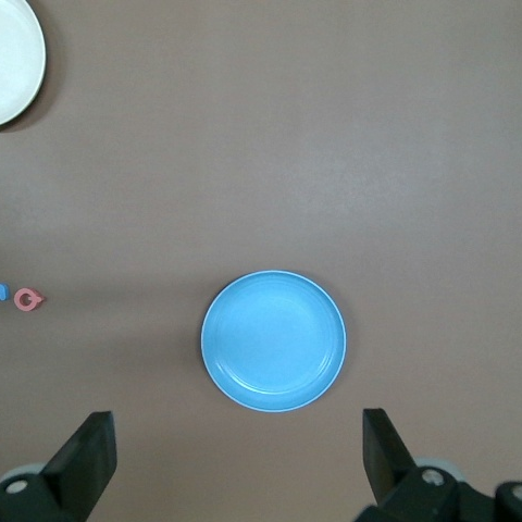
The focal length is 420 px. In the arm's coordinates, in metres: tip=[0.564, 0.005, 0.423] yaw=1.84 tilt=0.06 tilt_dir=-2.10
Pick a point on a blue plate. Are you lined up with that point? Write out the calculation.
Blue plate: at (273, 328)
Spot straight below the gripper: (269, 283)
Offset right in the image ≈ 0.004 m
Offset up in the image ≈ -0.064 m
Image right, in the arm's axes = (cos(yaw), sin(yaw)) = (cos(1.84), sin(1.84)) = (-0.266, 0.964)
Image up, in the arm's axes = (-sin(yaw), cos(yaw)) = (-0.964, -0.266)
Move = offset right × image right + offset up × image up = 0.004 × (-0.266, 0.964) + (-0.064) × (-0.964, -0.266) = (0.061, 0.021) m
New position = tip + move = (0.564, 0.005) + (0.061, 0.021) = (0.625, 0.026) m
Distance to move = √(0.061² + 0.021²) = 0.065 m
Lined up (within 0.02 m)? 0.065 ≥ 0.02, so no
